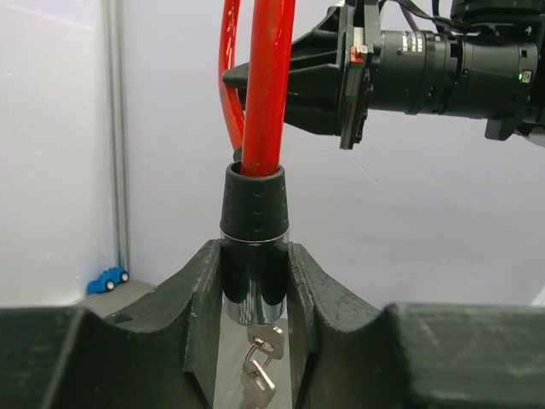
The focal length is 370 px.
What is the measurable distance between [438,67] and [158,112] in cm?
68.4

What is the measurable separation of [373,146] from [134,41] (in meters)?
0.563

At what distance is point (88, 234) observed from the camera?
82.7cm

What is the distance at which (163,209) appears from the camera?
867 millimetres

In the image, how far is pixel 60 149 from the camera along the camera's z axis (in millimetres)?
726

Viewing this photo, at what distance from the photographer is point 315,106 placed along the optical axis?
0.258 m

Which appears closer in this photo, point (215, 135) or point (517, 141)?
point (517, 141)

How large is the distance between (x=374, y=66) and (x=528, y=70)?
105 millimetres

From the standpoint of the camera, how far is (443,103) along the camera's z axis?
26.4 centimetres

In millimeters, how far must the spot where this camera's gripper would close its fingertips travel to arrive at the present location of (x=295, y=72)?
138

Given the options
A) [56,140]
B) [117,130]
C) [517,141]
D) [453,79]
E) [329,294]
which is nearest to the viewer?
[329,294]

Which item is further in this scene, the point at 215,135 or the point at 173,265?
the point at 173,265

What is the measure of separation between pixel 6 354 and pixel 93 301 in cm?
87.5

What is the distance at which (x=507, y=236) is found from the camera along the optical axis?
644mm

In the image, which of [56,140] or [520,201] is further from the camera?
[56,140]

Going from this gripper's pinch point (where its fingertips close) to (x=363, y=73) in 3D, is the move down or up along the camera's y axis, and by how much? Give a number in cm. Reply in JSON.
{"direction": "up", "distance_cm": 10.1}

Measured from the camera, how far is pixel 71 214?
775 mm

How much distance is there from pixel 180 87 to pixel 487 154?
0.605m

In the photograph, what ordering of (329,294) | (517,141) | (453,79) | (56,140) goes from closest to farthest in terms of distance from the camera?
(329,294)
(453,79)
(517,141)
(56,140)

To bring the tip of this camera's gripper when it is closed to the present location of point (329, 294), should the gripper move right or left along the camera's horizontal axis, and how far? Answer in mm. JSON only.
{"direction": "right", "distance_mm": 23}

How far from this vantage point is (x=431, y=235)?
68.5 centimetres

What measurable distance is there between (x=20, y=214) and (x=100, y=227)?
0.210m

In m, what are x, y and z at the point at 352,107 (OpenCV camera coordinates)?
(0.055, -0.066, 0.253)

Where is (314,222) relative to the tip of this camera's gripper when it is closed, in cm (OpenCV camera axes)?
(9.3, 1.8, 60.3)

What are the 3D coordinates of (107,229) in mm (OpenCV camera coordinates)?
(-402, 61, 880)

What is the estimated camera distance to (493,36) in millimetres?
256

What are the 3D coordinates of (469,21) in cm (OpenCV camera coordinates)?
(13.6, -12.6, 25.7)
